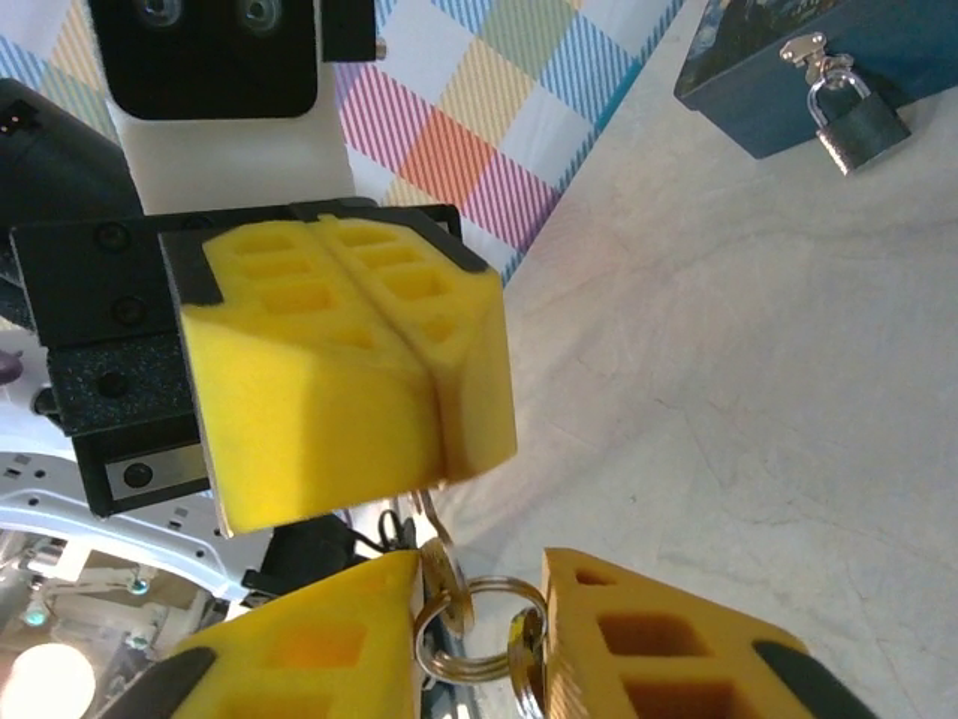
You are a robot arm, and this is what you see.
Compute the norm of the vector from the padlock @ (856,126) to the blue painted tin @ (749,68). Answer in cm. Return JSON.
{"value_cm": 6.4}
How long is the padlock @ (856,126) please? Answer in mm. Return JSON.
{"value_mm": 49}
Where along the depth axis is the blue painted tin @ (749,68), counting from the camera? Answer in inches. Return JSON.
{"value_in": 12.4}
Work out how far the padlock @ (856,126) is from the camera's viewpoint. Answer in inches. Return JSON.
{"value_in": 11.6}
